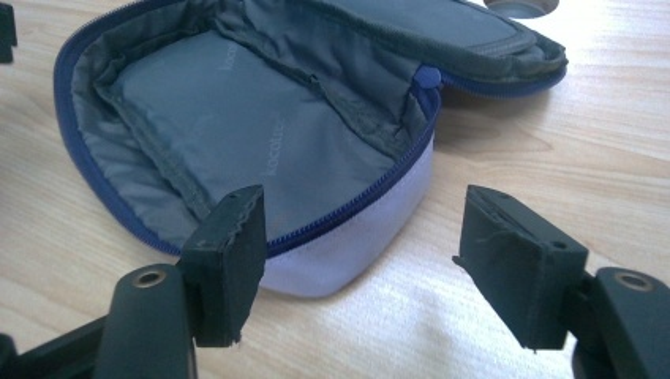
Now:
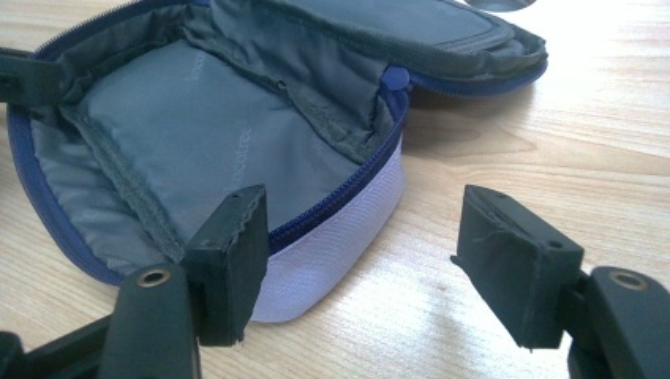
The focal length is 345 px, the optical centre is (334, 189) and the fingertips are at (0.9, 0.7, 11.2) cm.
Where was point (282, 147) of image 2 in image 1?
[314, 137]
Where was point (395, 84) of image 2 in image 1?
[428, 83]
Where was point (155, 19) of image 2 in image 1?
[189, 9]
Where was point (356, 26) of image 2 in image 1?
[392, 26]
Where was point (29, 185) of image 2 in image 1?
[76, 157]
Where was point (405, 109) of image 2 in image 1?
[438, 108]
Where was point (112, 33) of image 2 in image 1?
[149, 19]
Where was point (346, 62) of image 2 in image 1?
[379, 60]
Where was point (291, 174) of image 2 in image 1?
[324, 162]
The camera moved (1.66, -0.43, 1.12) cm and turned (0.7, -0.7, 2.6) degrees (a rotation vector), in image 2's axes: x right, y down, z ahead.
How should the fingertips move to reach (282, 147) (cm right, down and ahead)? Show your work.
Same point in image 1: (314, 137)
Lens distortion: small
Without the rotation = (314, 137) rotated by (-0.7, 0.7, -2.6) degrees = (316, 142)
Shift in x = 316 − 282 = 34 px
Pixels from centre = 316 − 334 = -18 px
Depth = (focal length × move right − pixels from centre × move ahead) / shift = (345 × 1.66 − (-18) × 1.12) / 34 = (572.7 − (-20.16)) / 34 = 592.86 / 34 = 17.4 cm
Right of the camera = (x − centre x) × depth / focal length = (282 − 334) × 17.4 / 345 = -2.6 cm
Down from the camera = (y − centre y) × depth / focal length = (147 − 189) × 17.4 / 345 = -2.1 cm
From the fingertips = (right, down, depth) − fingertips = (-2.6, -2.1, 17.4) − (0.9, 0.7, 11.2) = (-3.5, -2.8, 6.2) cm
Between the fingers? no
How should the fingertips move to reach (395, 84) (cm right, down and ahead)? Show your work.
Same point in image 1: (428, 83)
Lens distortion: small
Without the rotation = (428, 83) rotated by (-0.7, 0.7, -2.6) degrees = (427, 83)
Shift in x = 427 − 395 = 32 px
Pixels from centre = 427 − 334 = 93 px
Depth = (focal length × move right − pixels from centre × move ahead) / shift = (345 × 1.66 − 93 × 1.12) / 32 = (572.7 − 104.16) / 32 = 468.54 / 32 = 14.6 cm
Right of the camera = (x − centre x) × depth / focal length = (395 − 334) × 14.6 / 345 = 2.6 cm
Down from the camera = (y − centre y) × depth / focal length = (84 − 189) × 14.6 / 345 = -4.4 cm
From the fingertips = (right, down, depth) − fingertips = (2.6, -4.4, 14.6) − (0.9, 0.7, 11.2) = (1.7, -5.1, 3.4) cm
Between the fingers? no
